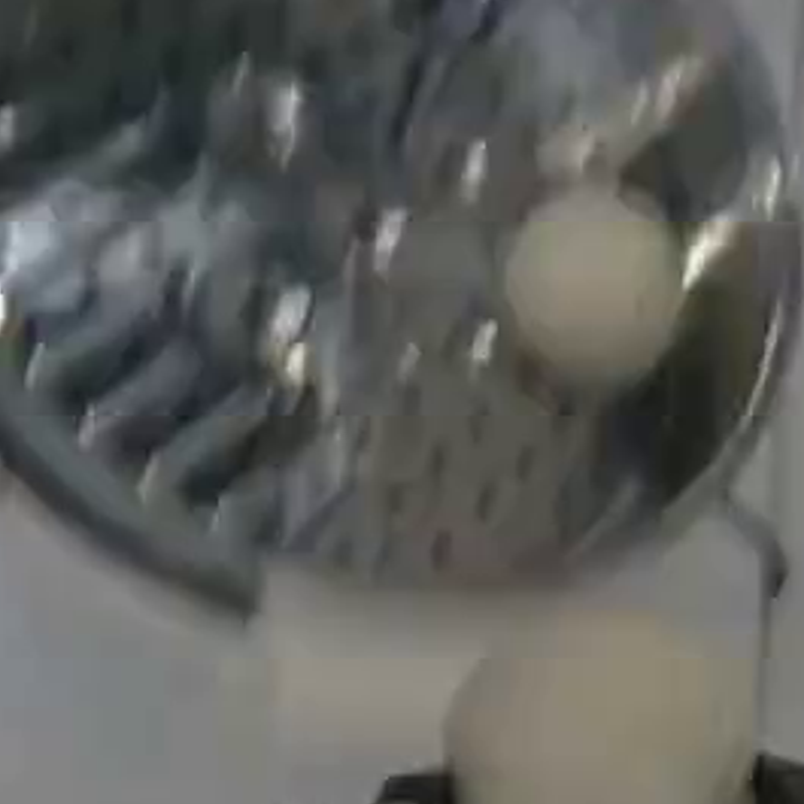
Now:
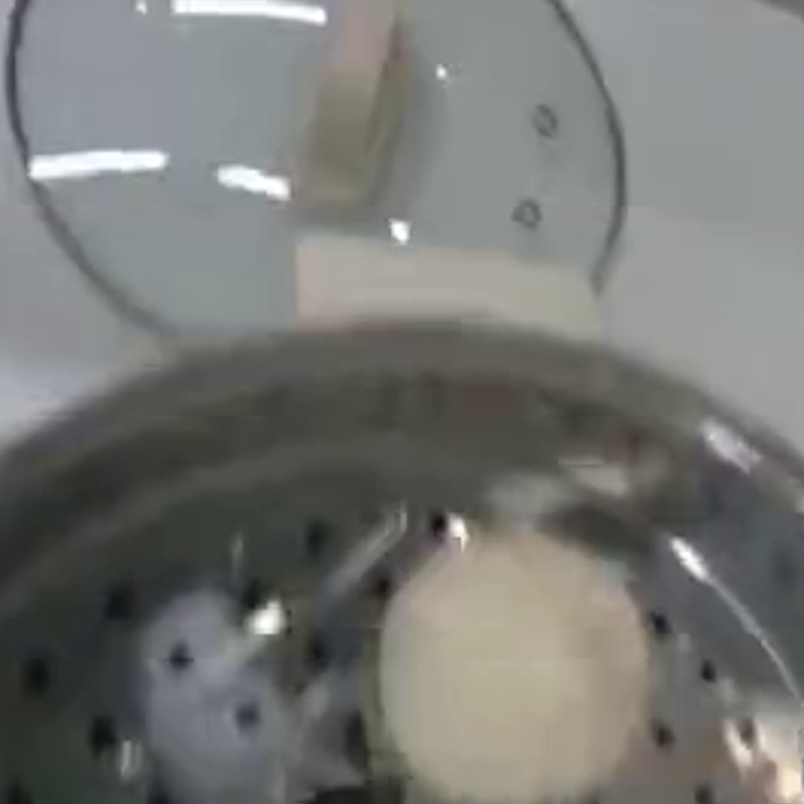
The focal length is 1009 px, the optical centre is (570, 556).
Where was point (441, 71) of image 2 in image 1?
out of view
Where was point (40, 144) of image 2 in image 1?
out of view
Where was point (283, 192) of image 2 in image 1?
out of view
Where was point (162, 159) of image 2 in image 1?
out of view
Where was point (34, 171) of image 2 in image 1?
out of view
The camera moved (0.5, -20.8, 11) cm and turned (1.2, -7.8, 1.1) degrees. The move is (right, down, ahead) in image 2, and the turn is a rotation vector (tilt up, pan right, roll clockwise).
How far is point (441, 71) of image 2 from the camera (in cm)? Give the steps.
In image 1: out of view, so can't triangulate
Depth ~ 51.0 cm
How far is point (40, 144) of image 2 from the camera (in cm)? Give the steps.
In image 1: out of view, so can't triangulate
Depth ~ 43.3 cm
